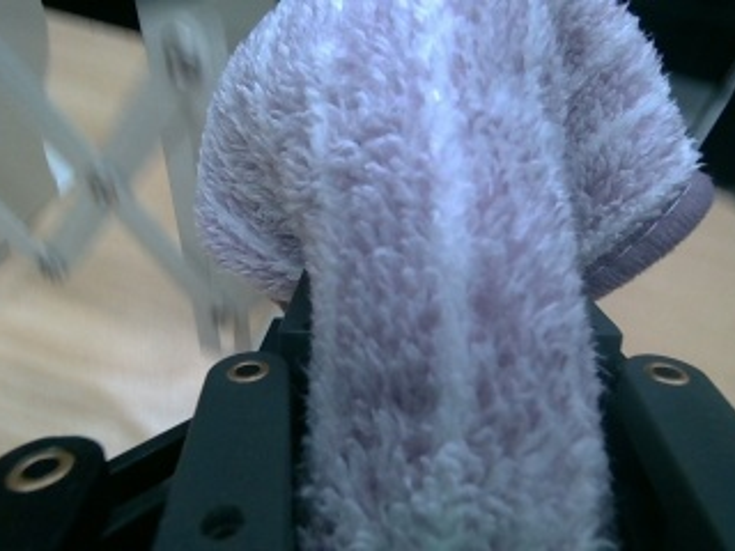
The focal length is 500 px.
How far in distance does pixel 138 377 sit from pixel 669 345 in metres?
0.284

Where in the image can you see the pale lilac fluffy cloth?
[453, 285]

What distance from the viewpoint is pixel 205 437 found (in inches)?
2.41

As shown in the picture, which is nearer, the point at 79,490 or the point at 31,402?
the point at 79,490

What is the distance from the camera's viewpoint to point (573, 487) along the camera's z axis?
6.1 centimetres

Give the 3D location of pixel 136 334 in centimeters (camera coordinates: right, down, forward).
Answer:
(-11.1, 2.8, 24.5)

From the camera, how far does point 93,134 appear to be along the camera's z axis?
14.64 inches

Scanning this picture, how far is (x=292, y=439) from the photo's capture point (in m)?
0.065

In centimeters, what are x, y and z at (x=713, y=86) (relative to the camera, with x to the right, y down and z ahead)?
(109.0, -59.8, 151.8)

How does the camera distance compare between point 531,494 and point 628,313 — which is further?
point 628,313

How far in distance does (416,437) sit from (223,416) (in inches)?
0.98

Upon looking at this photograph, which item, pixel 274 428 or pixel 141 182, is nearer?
pixel 274 428

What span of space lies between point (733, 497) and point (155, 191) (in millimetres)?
340

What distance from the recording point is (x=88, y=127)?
378 mm

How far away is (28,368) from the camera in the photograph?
0.737 ft

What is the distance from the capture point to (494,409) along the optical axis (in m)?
0.061

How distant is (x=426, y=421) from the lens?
0.061 meters

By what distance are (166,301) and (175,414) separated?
69 millimetres
